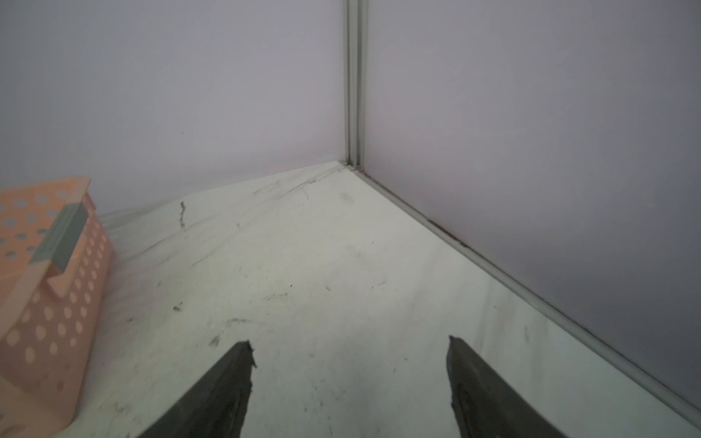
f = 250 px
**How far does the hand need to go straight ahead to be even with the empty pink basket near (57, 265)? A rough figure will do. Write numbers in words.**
sixty-six millimetres

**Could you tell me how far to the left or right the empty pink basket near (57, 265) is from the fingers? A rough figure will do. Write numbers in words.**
one hundred eighty-four millimetres to the left

